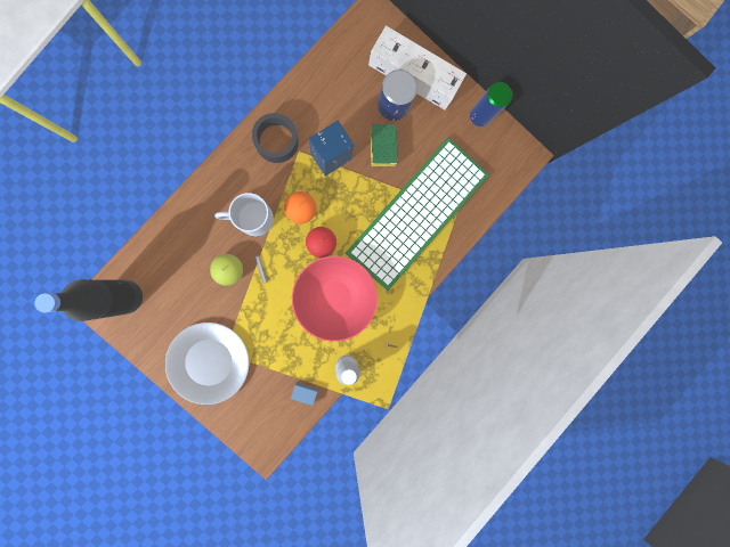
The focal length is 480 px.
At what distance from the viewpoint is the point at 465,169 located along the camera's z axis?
1.102m

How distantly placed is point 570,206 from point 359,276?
1.283m

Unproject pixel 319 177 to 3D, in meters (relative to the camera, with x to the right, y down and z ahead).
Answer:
(-0.102, -0.219, 1.093)

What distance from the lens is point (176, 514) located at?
1.836m

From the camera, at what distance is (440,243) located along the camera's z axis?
111.2 centimetres

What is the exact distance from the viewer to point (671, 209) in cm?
201.0

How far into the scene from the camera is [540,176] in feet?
6.461

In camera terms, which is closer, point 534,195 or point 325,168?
point 325,168

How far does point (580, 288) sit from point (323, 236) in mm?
748

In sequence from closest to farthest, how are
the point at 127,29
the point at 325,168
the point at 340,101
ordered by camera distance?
the point at 325,168
the point at 340,101
the point at 127,29

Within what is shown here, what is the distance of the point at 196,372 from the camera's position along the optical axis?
106.1 cm

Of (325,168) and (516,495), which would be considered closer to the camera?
(325,168)

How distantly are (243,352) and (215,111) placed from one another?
119.0 cm

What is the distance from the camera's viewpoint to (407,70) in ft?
3.422

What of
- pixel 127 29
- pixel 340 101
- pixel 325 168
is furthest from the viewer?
pixel 127 29

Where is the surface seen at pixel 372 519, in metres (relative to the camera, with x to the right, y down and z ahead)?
(0.020, 0.671, 1.313)

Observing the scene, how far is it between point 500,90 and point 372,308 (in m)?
0.527

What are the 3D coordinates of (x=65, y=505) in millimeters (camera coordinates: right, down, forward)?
(-1124, 872, 1806)

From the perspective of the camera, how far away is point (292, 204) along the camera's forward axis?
102.5 cm

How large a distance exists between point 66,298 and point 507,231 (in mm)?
1591

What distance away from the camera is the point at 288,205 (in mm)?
1031

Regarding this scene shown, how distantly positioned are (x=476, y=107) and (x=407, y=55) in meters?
0.189
